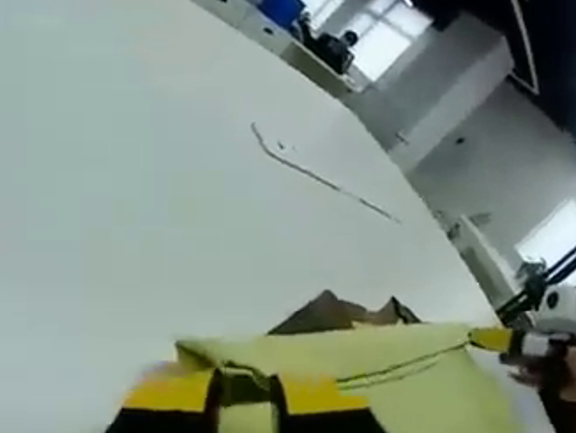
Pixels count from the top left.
Measured from the camera, the point at x=142, y=140 is 225 mm away.
The camera sees the point at x=73, y=205 at a depth of 149 mm.
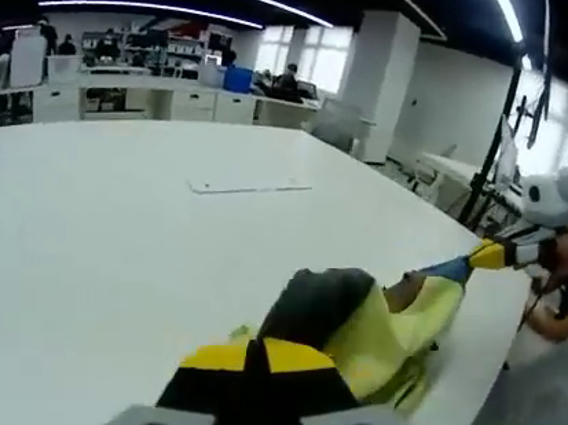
Measured from the camera, the point at x=479, y=299 is 454 mm away.
The camera sees the point at x=125, y=10 at a depth of 4557 mm.
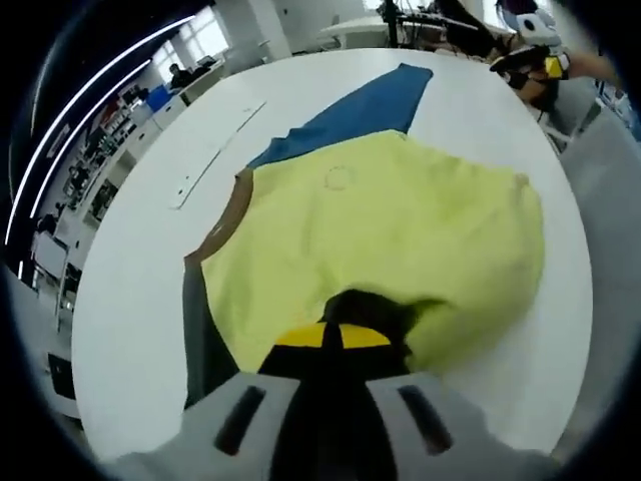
Measured from the camera, the point at x=266, y=206 is 198 mm away.
The camera sees the point at x=195, y=118 at a depth of 487 mm.
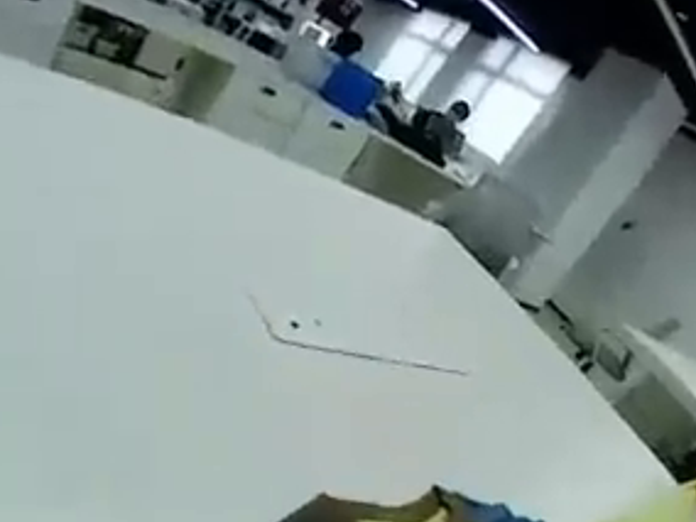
Measured from the camera, the point at x=479, y=221 is 2948 mm away.
The camera sees the point at x=113, y=77 at a depth of 3661 mm.
